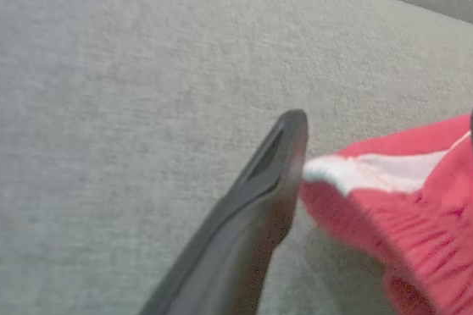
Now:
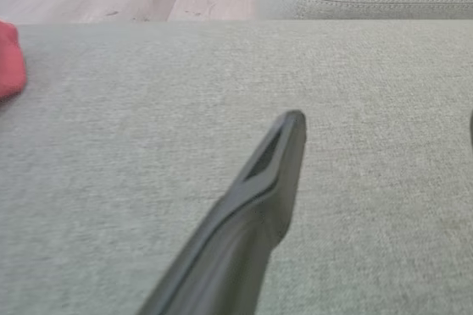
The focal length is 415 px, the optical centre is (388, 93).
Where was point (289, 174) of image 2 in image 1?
on the gripper
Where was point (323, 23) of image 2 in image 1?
out of view
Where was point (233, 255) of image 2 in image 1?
on the gripper
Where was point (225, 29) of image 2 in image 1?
out of view
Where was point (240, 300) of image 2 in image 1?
on the gripper
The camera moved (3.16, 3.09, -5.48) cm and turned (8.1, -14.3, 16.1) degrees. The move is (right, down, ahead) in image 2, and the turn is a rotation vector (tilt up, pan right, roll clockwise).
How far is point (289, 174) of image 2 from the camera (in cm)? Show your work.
In image 1: it moves with the camera, so can't triangulate
Depth ≈ 8.6 cm
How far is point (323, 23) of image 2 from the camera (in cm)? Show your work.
In image 1: out of view, so can't triangulate
Depth ≈ 33.5 cm
